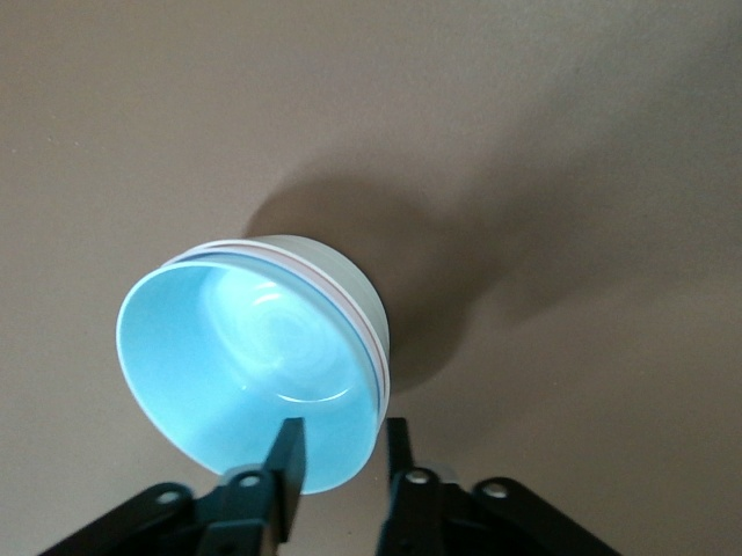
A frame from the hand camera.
**What 3D move, in the hand's own frame, puts the fingertips on the pink bowl at pixel (359,328)? Report lengths in cm. Answer in JSON. Use signs: + is right and up and forward.**
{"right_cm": 0.6, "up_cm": 4.4, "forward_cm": -0.4}

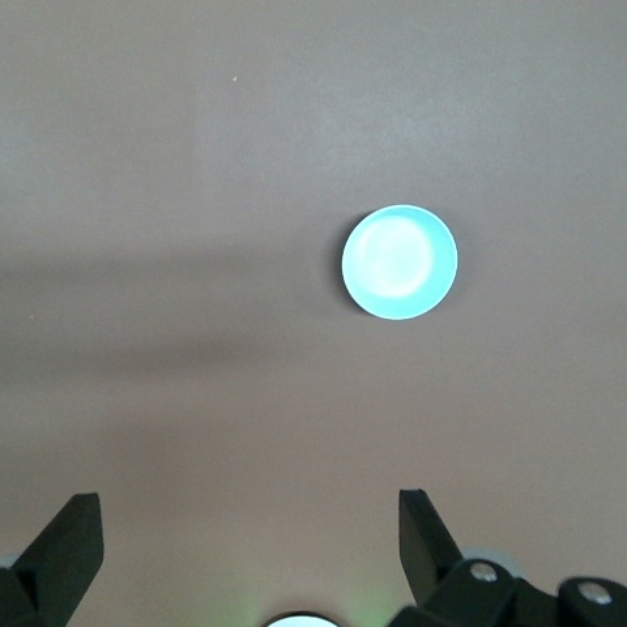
**What 3D move, in the hand's own frame, puts the fingertips on the blue bowl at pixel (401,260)? Report lengths in cm. Answer in JSON. Count right and up and forward as positive.**
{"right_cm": 14.7, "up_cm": 7.4, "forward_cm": 41.4}

